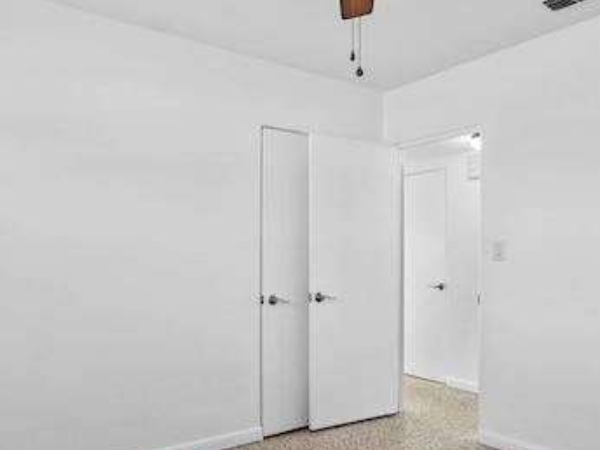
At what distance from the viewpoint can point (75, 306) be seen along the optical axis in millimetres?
3113

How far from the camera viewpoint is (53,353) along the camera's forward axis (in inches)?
119

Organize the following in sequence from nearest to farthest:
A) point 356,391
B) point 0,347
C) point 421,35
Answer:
1. point 0,347
2. point 421,35
3. point 356,391

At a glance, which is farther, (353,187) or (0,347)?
(353,187)

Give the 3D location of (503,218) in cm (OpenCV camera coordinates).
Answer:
(132, -4, 354)

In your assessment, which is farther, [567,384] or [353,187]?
[353,187]

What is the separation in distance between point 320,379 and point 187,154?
1785 mm

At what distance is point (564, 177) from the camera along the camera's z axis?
3.23 meters

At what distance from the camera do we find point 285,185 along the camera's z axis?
399cm

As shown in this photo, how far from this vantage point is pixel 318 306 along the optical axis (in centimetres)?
396

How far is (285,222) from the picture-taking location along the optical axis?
3.98 metres

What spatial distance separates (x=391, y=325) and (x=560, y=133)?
1.89 metres

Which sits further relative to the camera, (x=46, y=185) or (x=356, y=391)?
(x=356, y=391)

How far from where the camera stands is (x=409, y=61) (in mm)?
3862

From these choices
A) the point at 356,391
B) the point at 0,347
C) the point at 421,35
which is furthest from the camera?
the point at 356,391

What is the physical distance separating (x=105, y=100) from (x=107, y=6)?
0.49 m

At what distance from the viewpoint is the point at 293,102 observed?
4050 mm

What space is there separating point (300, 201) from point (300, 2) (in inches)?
56.7

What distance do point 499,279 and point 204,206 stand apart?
195cm

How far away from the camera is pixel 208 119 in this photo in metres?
3.66

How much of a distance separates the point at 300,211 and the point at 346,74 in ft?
3.52

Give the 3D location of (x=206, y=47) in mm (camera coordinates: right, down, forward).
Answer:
(-584, -1119, 3676)

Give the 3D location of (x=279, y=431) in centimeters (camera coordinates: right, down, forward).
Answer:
(-13, 145, 383)
